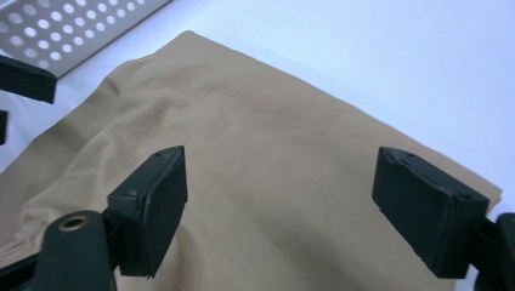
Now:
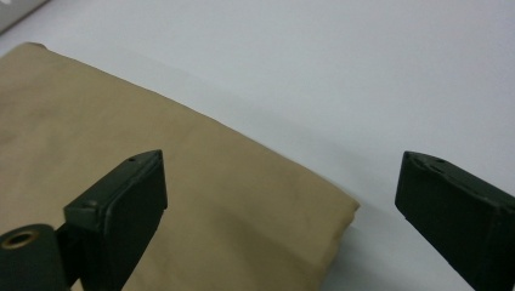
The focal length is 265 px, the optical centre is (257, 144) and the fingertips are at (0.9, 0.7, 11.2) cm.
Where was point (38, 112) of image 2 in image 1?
[209, 85]
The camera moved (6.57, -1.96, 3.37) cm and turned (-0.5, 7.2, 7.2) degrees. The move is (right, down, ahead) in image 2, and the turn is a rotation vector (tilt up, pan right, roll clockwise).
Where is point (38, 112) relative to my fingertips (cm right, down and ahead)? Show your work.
Match in image 1: (209, 85)
Lens distortion: small
With the camera's turn undone = (209, 85) rotated by (0.5, -7.2, -7.2) degrees = (166, 89)
Parallax in x = 166 − 38 = 128 px
Pixels from centre = 166 − 257 = -91 px
Depth = (focal length × move right − pixels from centre × move ahead) ÷ parallax = (265 × 6.57 − (-91) × 3.37) ÷ 128 = (1741.05 − (-306.67)) ÷ 128 = 2047.72 ÷ 128 = 16.0 cm
Right of the camera ≈ -13.4 cm
Down from the camera ≈ -2.0 cm
From the fingertips = (right, down, depth) − fingertips = (-13.4, -2.0, 16.0) − (0.9, 0.7, 11.2) = (-14.3, -2.7, 4.8) cm
Between the fingers? no
